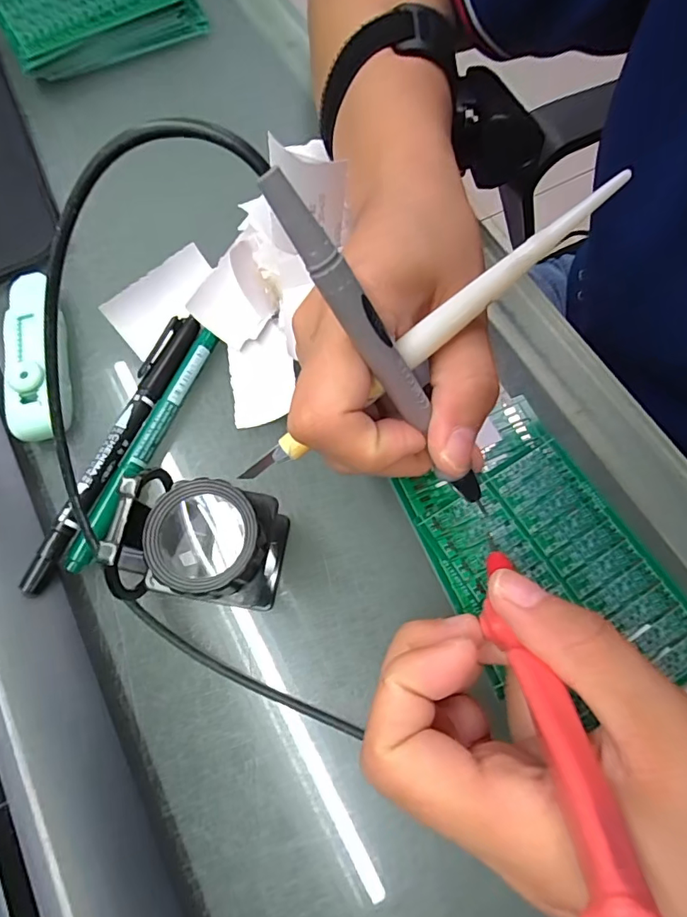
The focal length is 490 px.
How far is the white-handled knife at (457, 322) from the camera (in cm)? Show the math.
Opposite edges: (251, 479), (625, 170)
True size across the line of sight ≈ 15.3 cm
Apparent size = √((625 - 251)² + (479 - 170)²) = 485 px
Distance from the camera = focal length · true size / apparent size = 490 · 15.3 / 485 = 15.5 cm
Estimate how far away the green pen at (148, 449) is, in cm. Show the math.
Opposite edges: (212, 333), (69, 572)
True size across the line of sight ≈ 12.5 cm
Apparent size = √((212 - 69)² + (572 - 333)²) = 279 px
Distance from the camera = focal length · true size / apparent size = 490 · 12.5 / 279 = 22.0 cm
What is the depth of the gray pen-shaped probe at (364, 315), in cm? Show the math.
Opposite edges: (268, 171), (470, 502)
True size across the line of sight ≈ 11.5 cm
Apparent size = √((470 - 268)² + (502 - 171)²) = 388 px
Distance from the camera = focal length · true size / apparent size = 490 · 11.5 / 388 = 14.5 cm
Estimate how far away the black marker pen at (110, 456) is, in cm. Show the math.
Opposite edges: (191, 316), (21, 593)
True size across the line of sight ≈ 14.2 cm
Apparent size = √((191 - 21)² + (593 - 316)²) = 325 px
Distance from the camera = focal length · true size / apparent size = 490 · 14.2 / 325 = 21.4 cm
